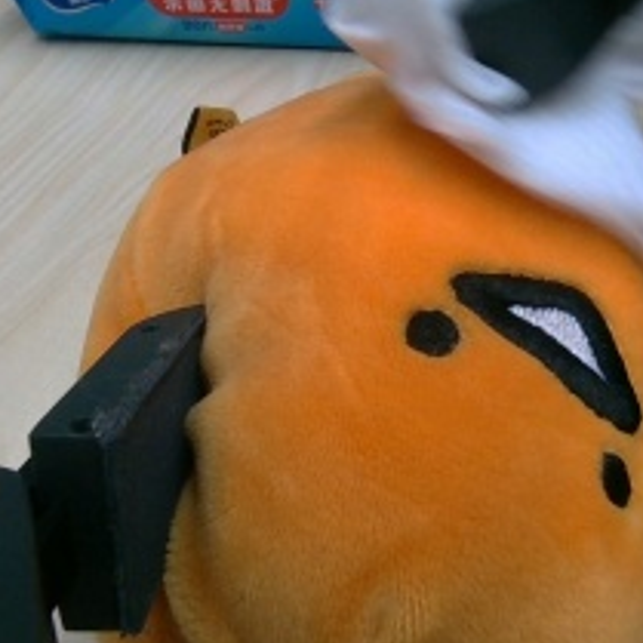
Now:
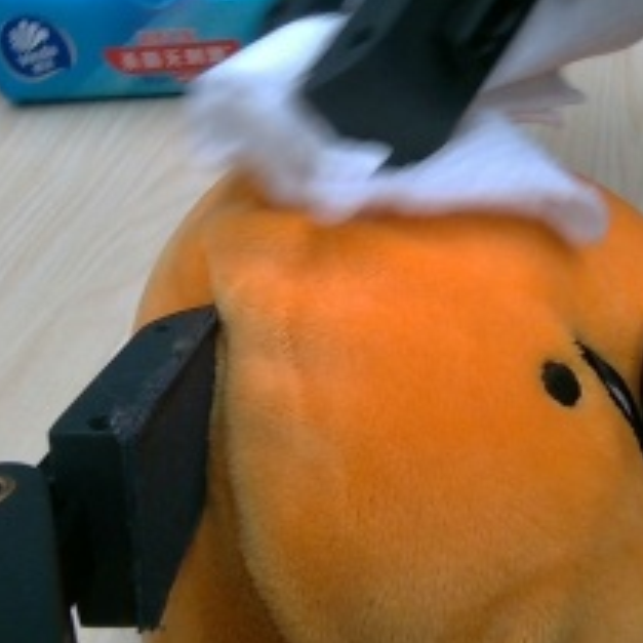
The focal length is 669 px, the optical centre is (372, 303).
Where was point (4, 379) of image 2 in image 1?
[25, 311]
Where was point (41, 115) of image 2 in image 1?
[70, 50]
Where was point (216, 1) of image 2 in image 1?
out of view
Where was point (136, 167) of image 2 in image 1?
[171, 111]
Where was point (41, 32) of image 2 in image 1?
out of view
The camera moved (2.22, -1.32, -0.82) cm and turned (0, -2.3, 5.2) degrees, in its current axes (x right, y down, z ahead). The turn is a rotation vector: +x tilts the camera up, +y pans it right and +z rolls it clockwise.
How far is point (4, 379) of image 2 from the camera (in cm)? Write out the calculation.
Same point in image 1: (25, 311)
Lens distortion: small
With the camera's turn undone = (25, 311) rotated by (0, 2.3, -5.2) degrees = (60, 340)
Disparity in x = 60 - 4 = 56 px
Pixels from centre = 60 - 372 = -312 px
Depth = (focal length * move right - pixels from centre * move ahead) / disparity = (669 * 2.22 - (-312) * (-0.82)) / 56 = (1485.18 - 255.84) / 56 = 1229.34 / 56 = 22.0 cm
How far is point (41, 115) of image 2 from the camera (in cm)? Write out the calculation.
Same point in image 1: (70, 50)
Lens distortion: small
With the camera's turn undone = (70, 50) rotated by (0, 2.3, -5.2) degrees = (81, 81)
Disparity in x = 81 - 41 = 40 px
Pixels from centre = 81 - 372 = -291 px
Depth = (focal length * move right - pixels from centre * move ahead) / disparity = (669 * 2.22 - (-291) * (-0.82)) / 40 = (1485.18 - 238.62) / 40 = 1246.56 / 40 = 31.2 cm
